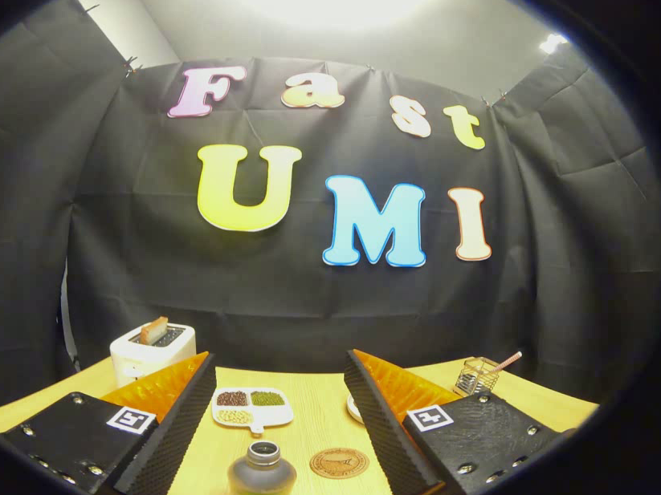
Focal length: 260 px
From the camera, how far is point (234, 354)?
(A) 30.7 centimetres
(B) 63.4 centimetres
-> B
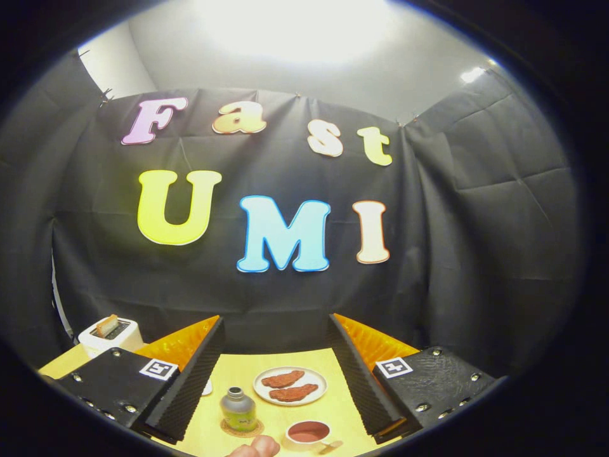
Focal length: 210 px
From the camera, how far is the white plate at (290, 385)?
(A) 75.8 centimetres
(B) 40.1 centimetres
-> B
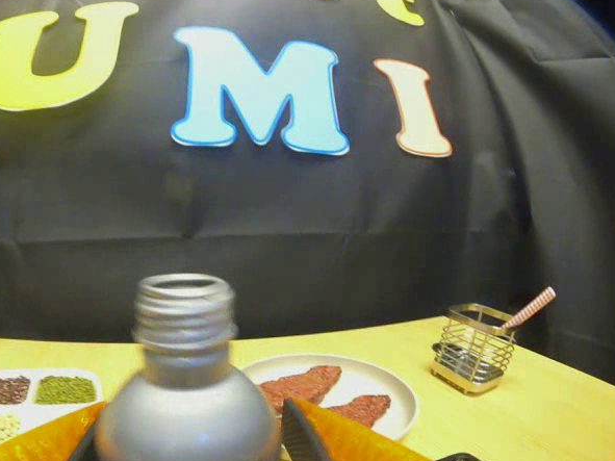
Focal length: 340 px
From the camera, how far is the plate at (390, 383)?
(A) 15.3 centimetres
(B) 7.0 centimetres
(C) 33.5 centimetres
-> C
